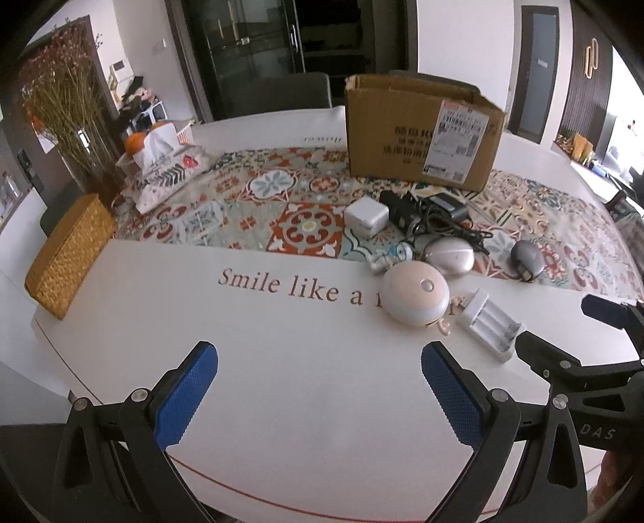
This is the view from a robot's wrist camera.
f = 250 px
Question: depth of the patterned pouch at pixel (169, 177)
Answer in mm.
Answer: 405 mm

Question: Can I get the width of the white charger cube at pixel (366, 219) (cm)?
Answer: 5.1 cm

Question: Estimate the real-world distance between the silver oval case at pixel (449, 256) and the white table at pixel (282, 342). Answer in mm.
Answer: 197 mm

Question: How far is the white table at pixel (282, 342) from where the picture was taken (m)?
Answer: 0.236 m

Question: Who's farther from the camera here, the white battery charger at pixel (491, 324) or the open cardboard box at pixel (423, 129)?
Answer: the open cardboard box

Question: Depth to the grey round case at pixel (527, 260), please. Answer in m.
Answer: 0.226 m

